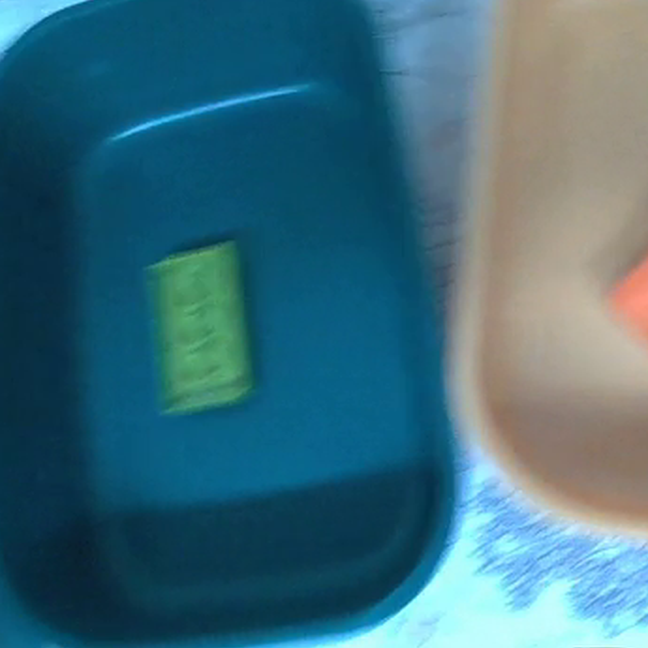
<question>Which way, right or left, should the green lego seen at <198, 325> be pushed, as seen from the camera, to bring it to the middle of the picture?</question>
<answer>right</answer>
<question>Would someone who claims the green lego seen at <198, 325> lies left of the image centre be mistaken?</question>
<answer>no</answer>
